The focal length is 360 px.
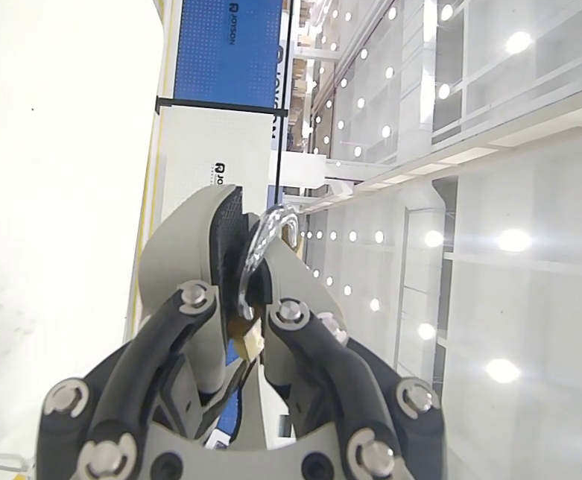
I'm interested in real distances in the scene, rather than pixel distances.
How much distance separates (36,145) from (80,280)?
18.6 centimetres

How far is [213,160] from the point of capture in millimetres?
2959

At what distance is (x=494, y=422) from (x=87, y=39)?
8.761m

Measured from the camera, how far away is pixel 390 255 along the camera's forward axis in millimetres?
10007

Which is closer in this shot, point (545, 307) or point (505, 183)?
point (545, 307)

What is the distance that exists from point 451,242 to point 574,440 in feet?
13.973

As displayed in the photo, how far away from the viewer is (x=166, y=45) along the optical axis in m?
2.851

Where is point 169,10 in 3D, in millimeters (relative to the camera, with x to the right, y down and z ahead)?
(-1031, -1974, 2836)

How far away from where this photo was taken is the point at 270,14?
2928mm

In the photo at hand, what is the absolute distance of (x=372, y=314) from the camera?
34.046 ft

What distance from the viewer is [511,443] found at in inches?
267.22

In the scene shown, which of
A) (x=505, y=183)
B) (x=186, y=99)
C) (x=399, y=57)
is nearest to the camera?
(x=186, y=99)

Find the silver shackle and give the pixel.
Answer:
(273, 227)

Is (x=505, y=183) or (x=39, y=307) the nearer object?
(x=39, y=307)

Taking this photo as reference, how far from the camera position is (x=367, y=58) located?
10.122 meters

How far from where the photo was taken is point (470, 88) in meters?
8.021

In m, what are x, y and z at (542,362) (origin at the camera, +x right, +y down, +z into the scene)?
(4.341, 2.122, 6.554)

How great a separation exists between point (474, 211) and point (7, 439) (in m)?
8.933
